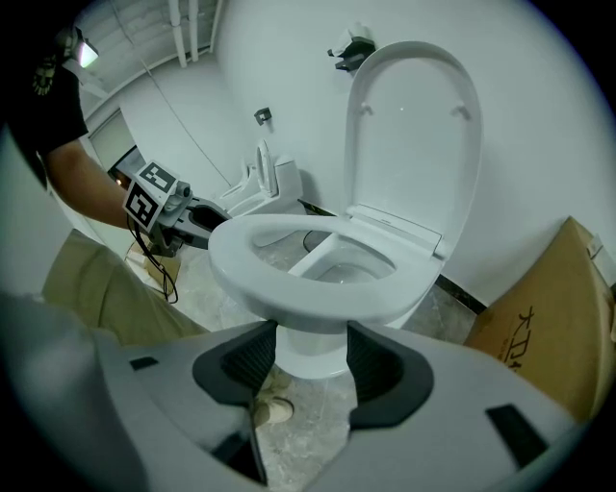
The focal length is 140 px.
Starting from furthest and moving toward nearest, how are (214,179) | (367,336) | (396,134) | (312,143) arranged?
(214,179) → (312,143) → (396,134) → (367,336)

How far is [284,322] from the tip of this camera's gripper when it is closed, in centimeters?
1.5

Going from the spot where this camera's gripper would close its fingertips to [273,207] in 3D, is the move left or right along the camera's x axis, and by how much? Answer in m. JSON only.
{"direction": "left", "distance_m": 0.286}

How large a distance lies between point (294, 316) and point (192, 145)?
2.822 meters

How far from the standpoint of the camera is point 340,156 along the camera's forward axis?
811 millimetres

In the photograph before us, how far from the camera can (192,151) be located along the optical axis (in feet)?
5.254

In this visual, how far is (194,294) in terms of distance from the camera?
1171 mm

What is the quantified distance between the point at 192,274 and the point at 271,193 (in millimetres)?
1306

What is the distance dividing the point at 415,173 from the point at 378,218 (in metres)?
0.181

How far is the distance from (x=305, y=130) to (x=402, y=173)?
2.973 ft

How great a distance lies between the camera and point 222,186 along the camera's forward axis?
2149 millimetres

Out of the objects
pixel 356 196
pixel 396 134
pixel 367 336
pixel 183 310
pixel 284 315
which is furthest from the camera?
pixel 183 310

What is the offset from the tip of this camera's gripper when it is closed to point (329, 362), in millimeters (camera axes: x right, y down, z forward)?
(49, 179, 148)

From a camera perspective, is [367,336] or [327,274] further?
[327,274]

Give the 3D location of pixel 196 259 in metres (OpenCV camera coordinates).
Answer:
(-1.442, 0.123, 1.590)

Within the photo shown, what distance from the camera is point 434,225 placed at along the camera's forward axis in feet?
1.106

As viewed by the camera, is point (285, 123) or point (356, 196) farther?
point (285, 123)

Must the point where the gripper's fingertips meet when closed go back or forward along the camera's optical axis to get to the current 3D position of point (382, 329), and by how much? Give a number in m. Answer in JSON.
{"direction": "back", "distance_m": 0.022}

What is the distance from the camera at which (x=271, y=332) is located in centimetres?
9.5

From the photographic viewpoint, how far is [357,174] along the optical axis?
0.472m

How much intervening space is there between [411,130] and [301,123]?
92.6 cm

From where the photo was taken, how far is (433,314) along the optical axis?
1.927ft

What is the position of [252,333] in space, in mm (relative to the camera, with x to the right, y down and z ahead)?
(-35, 52, 80)

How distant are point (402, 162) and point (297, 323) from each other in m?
0.471

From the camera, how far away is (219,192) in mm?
2172

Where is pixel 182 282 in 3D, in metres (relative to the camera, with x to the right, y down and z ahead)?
(-1.461, 0.377, 1.338)

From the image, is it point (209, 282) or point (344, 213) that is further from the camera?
point (209, 282)
